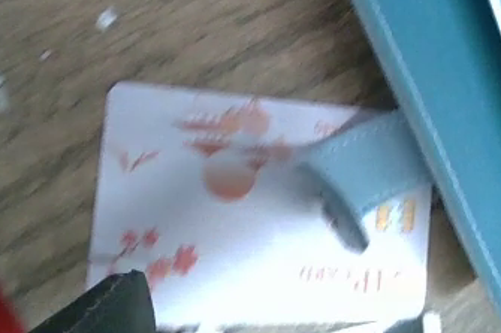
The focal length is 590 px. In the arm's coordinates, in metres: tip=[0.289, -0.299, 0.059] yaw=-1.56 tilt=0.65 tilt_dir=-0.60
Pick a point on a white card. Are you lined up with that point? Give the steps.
White card: pixel (208, 209)
Spot straight below the gripper: (252, 253)
Gap right in the picture ~ -0.010 m
Gap up in the picture ~ 0.011 m
Picture right, in the arm's axes = (cos(yaw), sin(yaw)) = (cos(-1.56), sin(-1.56)) = (0.011, -1.000)
Picture up, in the arm's axes = (-sin(yaw), cos(yaw)) = (1.000, 0.011)
Move = gap right * picture right + gap up * picture up = -0.010 * (0.011, -1.000) + 0.011 * (1.000, 0.011) = (0.011, 0.010) m
Goal = tip + move = (0.289, -0.299) + (0.011, 0.010) = (0.300, -0.289) m
Distance to move = sqrt(0.011**2 + 0.010**2) = 0.015 m
Lined up (within 0.02 m)? 0.015 < 0.02, so yes
